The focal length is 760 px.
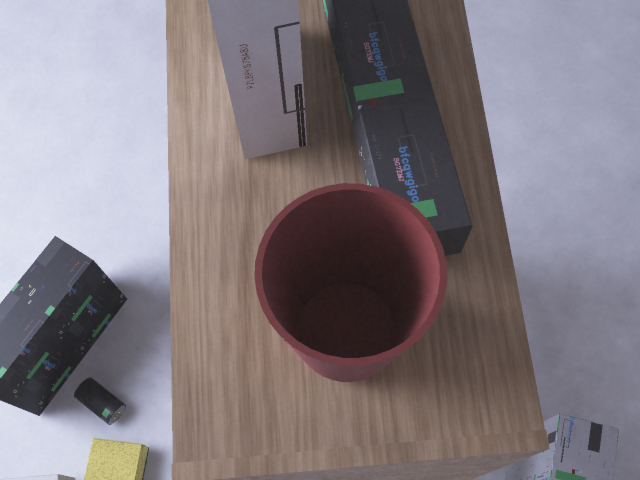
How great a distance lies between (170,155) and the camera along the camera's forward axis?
436mm

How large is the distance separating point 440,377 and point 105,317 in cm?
73.8

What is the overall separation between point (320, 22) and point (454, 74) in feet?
0.291

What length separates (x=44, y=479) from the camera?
3.017ft

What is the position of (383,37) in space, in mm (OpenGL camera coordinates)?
(35, 111, -417)

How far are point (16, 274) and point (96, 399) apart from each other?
23.5 cm

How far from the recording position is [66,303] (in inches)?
35.95

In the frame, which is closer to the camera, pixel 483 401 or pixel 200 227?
pixel 483 401

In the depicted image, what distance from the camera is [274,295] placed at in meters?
0.331

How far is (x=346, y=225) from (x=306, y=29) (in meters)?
0.172

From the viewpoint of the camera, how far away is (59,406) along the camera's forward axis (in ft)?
3.337

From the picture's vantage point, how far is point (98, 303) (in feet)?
3.256

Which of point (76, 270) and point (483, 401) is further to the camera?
point (76, 270)

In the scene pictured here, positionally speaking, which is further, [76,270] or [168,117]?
[76,270]

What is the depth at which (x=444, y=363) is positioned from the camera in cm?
39.1

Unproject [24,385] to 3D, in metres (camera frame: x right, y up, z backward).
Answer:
(-0.361, -0.178, -0.927)

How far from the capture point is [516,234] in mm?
1096
